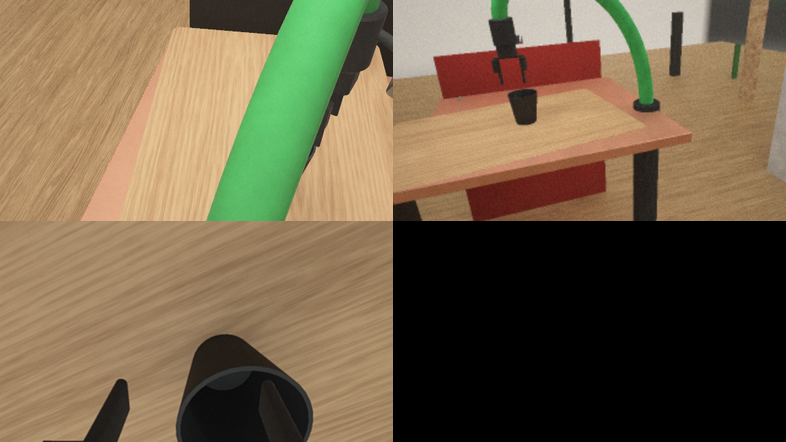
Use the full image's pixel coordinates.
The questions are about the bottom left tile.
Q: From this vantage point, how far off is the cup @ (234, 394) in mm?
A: 248
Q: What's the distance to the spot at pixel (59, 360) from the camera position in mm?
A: 241
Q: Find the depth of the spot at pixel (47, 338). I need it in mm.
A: 234
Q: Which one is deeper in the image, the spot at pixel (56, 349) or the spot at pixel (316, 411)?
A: spot at pixel (316, 411)
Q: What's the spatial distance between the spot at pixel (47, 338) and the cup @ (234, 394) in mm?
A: 187
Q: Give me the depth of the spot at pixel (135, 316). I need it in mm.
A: 230
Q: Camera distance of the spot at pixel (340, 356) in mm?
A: 254
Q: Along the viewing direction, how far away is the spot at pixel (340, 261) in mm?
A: 222
